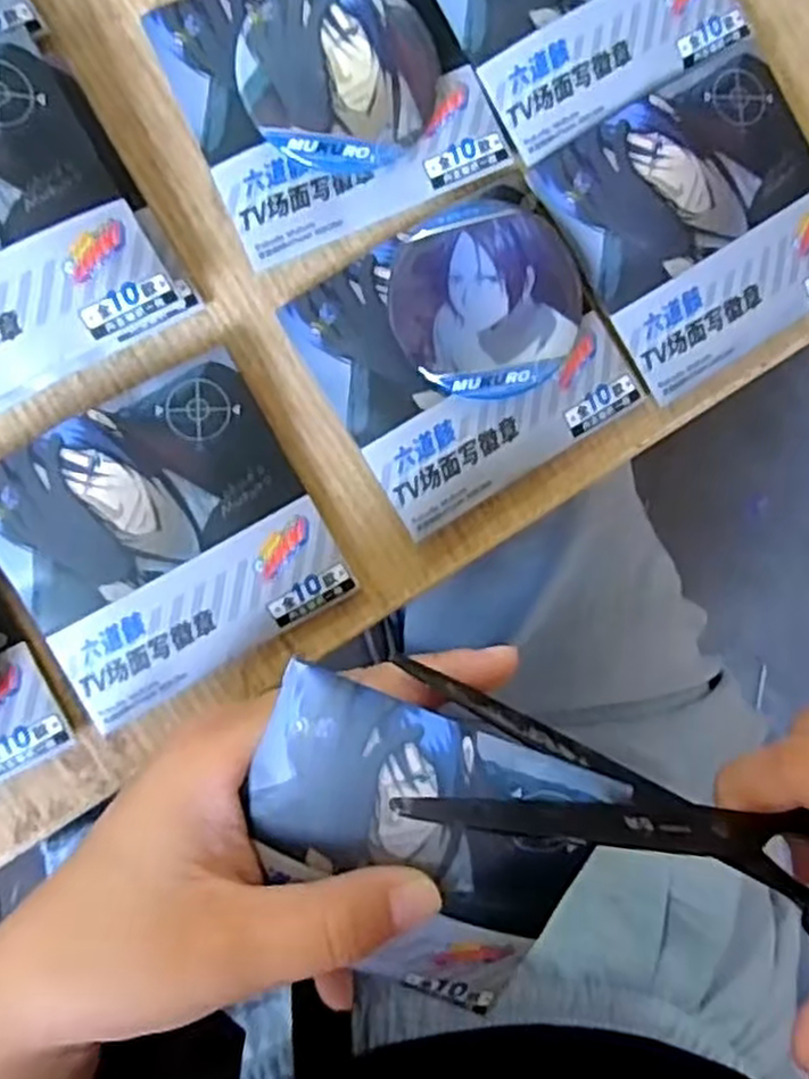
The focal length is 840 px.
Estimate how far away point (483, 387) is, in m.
0.243
